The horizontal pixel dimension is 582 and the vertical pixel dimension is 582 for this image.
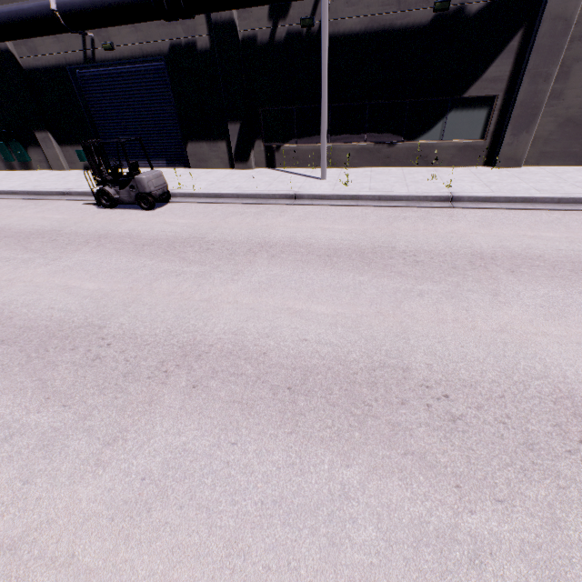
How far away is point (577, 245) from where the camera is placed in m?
6.54

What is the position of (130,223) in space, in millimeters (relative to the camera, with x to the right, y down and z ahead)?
(-5180, -2186, 9391)

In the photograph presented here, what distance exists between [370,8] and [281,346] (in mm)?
12159

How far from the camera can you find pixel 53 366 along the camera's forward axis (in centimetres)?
438

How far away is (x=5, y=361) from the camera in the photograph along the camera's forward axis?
4.54m

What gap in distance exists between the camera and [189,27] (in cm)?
1141

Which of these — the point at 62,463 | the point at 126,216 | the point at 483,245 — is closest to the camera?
the point at 62,463

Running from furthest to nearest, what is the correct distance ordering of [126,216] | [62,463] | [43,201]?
[43,201] → [126,216] → [62,463]

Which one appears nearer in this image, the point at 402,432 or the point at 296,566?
the point at 296,566

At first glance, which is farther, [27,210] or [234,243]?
[27,210]

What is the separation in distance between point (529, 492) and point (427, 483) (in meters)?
0.91

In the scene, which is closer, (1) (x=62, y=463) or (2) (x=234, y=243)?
(1) (x=62, y=463)

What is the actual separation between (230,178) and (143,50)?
639 centimetres

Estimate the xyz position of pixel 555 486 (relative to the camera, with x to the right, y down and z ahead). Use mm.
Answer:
(2495, 1842, 2748)

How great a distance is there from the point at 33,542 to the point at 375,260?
6.42m

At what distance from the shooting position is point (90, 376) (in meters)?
4.19

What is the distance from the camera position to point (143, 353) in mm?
4508

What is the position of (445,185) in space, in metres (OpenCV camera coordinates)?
(5.04, -3.47, 9.52)

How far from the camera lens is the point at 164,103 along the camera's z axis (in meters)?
13.5

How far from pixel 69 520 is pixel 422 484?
338cm

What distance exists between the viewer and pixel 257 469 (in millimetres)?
3020

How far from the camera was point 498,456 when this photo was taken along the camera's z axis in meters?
2.99

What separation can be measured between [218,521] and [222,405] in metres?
1.23
